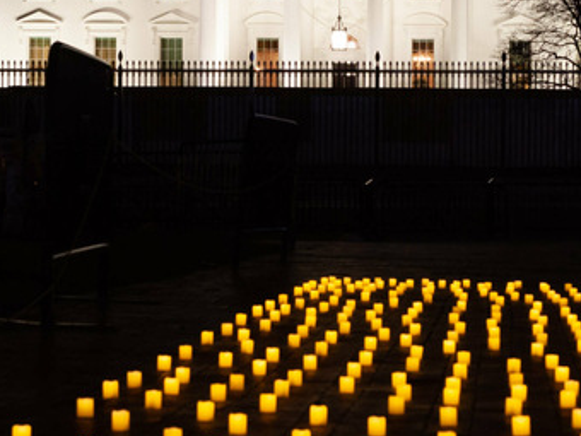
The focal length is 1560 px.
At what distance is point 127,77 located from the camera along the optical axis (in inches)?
2396

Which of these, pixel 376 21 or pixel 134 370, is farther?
pixel 376 21

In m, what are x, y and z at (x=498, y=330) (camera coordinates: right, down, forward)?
(1.61, 0.88, 12.13)

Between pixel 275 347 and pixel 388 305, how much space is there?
375 cm

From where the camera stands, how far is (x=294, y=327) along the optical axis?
12.8 m

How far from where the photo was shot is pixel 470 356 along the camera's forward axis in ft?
35.9

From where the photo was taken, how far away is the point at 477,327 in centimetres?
1288

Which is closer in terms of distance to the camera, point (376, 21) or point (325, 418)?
point (325, 418)

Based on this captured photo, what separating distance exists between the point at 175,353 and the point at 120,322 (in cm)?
208

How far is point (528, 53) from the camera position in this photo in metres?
58.6

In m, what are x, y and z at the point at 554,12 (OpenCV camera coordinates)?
(9.88, -7.67, 57.86)

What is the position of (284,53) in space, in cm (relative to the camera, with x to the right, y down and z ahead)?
(-26, -699, 6651)

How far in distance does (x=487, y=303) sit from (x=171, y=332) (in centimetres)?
383

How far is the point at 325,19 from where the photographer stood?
67401mm

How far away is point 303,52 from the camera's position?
6696 centimetres

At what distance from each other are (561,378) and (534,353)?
1493 mm

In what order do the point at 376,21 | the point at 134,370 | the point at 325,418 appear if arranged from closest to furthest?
the point at 325,418
the point at 134,370
the point at 376,21

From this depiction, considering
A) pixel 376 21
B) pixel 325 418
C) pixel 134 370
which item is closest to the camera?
pixel 325 418

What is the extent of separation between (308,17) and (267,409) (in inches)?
2352

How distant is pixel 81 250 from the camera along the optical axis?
41.1 feet

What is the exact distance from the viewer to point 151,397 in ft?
28.2

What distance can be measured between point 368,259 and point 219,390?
11.9 meters
